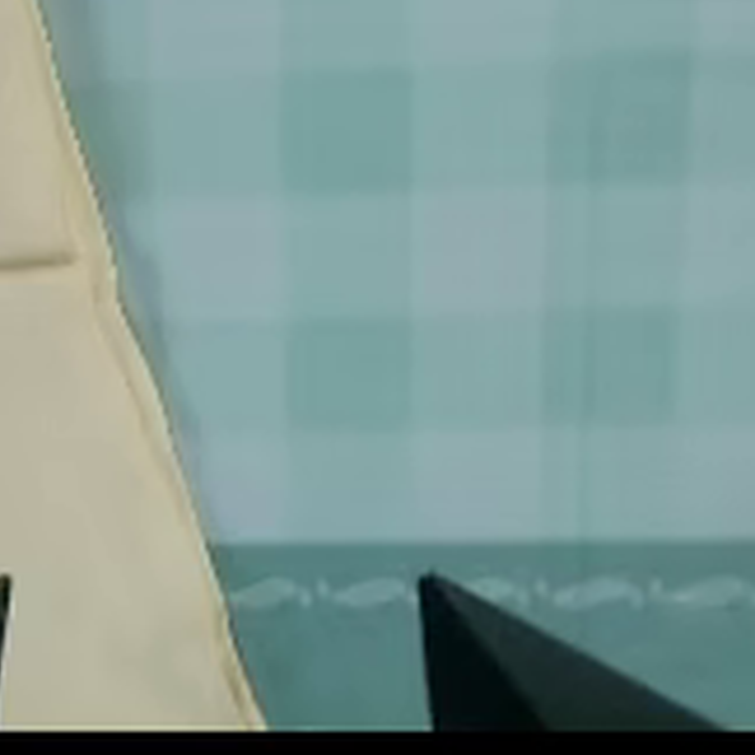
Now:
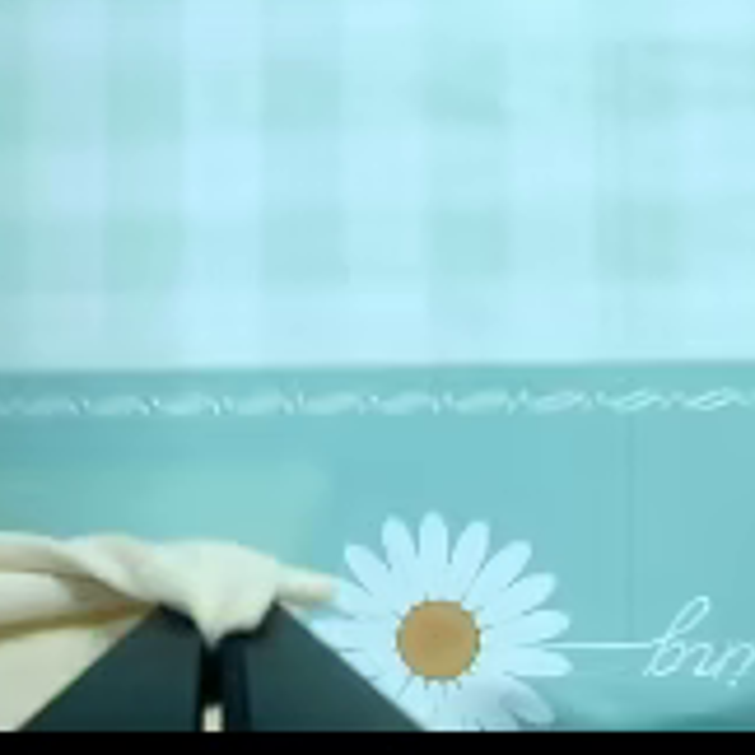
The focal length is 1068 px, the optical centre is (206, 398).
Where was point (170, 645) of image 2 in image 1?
on the gripper
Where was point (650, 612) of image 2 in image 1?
out of view
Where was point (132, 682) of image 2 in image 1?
on the gripper
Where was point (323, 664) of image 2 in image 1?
on the gripper
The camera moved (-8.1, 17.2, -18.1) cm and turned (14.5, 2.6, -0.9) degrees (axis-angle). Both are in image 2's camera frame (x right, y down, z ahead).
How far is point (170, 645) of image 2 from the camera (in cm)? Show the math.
Match in image 1: it moves with the camera, so can't triangulate
Depth by eye ≈ 15.9 cm
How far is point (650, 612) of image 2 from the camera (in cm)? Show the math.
Match in image 1: out of view, so can't triangulate
Depth by eye ≈ 52.1 cm
